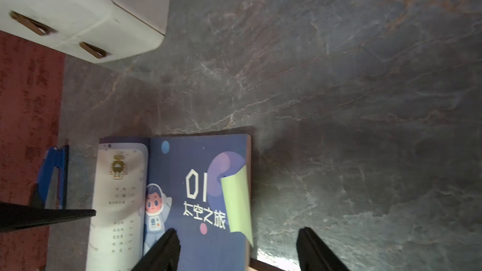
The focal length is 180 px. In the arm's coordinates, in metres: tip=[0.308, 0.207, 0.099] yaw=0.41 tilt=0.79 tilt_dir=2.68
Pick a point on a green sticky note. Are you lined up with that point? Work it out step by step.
Green sticky note: at (237, 203)
Where the gripper would land if lowered straight down: (289, 203)
Error right in the image ≈ -0.055 m
Error up in the image ≈ -0.006 m
Image right, in the arm's axes = (cos(yaw), sin(yaw)) = (cos(0.41), sin(0.41)) = (0.917, 0.399)
Image up, in the arm's axes = (-sin(yaw), cos(yaw)) = (-0.399, 0.917)
Move = error right · image right + error up · image up = -0.055 · (0.917, 0.399) + (-0.006) · (-0.399, 0.917) = (-0.048, -0.027) m
Target = tip + move = (0.308, 0.207) + (-0.048, -0.027) = (0.260, 0.180) m
Length of the move = √((-0.048)² + (-0.027)²) = 0.055 m
Lined up (within 0.02 m)? 0.055 ≥ 0.02, so no
